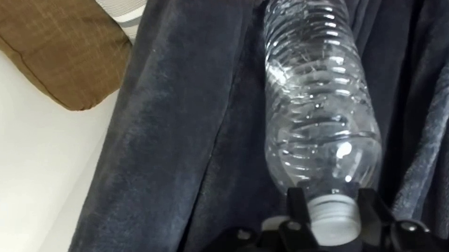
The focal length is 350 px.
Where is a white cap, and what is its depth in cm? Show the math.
Location: (332, 207)
Endpoints: (330, 194), (339, 244)
Span in pixels = √((339 − 330)² + (244 − 194)²) = 51 px
Actual span ≈ 2.4 cm
Distance = focal length × actual span ÷ span in pixels = 350 × 2.4 ÷ 51 = 16.5 cm
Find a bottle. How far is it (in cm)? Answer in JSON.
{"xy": [323, 142], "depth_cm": 17.4}
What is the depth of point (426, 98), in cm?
28.9
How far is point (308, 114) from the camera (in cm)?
18.1
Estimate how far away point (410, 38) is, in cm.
31.7
